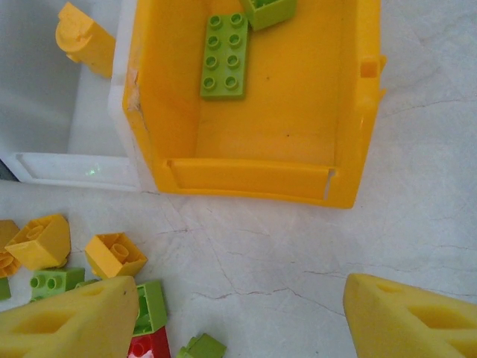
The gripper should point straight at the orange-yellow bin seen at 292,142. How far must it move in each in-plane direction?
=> Right: 3.8 cm; up: 0.7 cm.
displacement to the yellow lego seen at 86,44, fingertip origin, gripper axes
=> Left: 10.8 cm; up: 6.8 cm; forward: 16.0 cm.
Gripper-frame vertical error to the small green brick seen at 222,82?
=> Up: 4.3 cm.
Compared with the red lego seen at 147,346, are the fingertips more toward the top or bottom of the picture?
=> Top.
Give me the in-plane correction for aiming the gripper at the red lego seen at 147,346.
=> Left: 6.0 cm; down: 11.2 cm.
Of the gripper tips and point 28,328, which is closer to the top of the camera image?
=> The gripper tips.
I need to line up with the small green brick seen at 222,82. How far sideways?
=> Left: 1.1 cm.
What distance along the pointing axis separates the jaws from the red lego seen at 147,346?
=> 5.6 cm.
